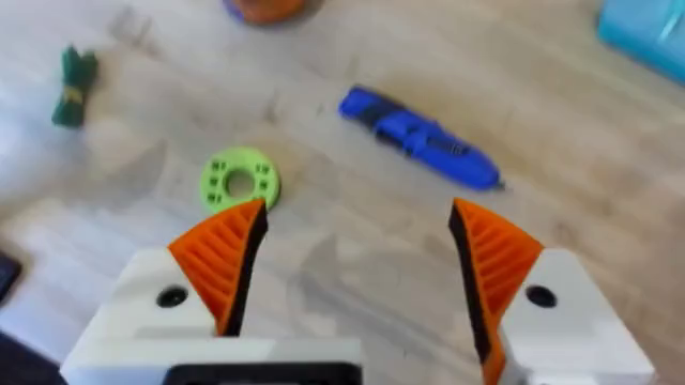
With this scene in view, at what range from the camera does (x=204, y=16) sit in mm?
514

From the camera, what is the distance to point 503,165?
1.685 feet

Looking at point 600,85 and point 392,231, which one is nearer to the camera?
point 392,231

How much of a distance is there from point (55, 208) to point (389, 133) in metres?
0.41

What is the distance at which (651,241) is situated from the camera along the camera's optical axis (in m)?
0.51

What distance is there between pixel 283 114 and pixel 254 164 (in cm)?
7.8

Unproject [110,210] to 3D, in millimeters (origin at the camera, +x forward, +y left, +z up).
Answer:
(471, 285, -28)

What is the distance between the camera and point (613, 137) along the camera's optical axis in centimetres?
53.3

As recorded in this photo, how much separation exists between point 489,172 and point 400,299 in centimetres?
18.7

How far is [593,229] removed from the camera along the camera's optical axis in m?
0.51

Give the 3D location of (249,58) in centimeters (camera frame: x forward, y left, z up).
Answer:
(50.9, 12.7, 16.7)

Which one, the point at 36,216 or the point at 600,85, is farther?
the point at 600,85

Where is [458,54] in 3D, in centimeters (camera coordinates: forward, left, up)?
(53.3, -15.1, 18.1)

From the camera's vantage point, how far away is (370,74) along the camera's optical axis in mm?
518

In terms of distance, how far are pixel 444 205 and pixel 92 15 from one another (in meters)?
0.52

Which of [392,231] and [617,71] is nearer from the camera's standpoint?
[392,231]

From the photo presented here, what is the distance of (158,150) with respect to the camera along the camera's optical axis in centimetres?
48.4

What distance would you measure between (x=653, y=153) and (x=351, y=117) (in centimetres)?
41.7

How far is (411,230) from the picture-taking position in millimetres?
491

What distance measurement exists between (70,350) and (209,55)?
1.281 feet

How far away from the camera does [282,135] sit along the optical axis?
497 millimetres
